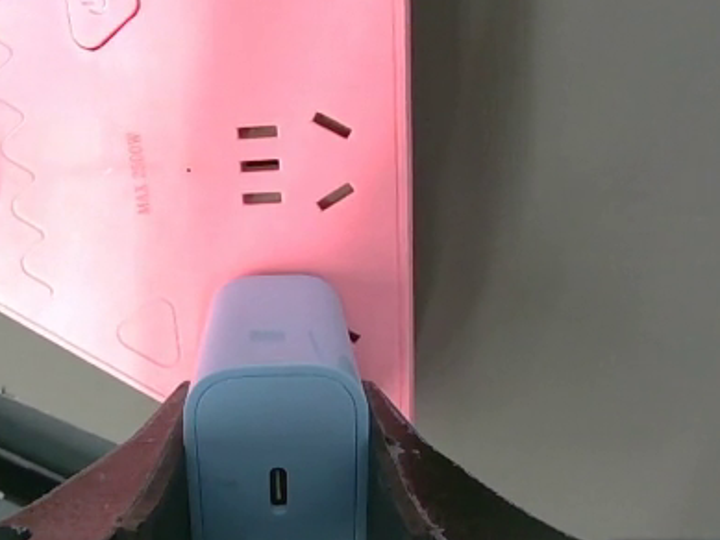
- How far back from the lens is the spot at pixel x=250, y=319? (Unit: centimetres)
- Its depth is about 12 centimetres.
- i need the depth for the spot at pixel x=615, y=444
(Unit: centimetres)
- Looks like 19 centimetres.
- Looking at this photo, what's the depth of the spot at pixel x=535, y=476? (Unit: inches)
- About 8 inches from the camera.
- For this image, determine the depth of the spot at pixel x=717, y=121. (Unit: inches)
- 6 inches from the camera.
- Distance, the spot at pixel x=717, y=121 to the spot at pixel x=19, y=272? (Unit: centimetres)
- My estimate is 15 centimetres.
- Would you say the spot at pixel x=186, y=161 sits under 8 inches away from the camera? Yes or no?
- Yes.
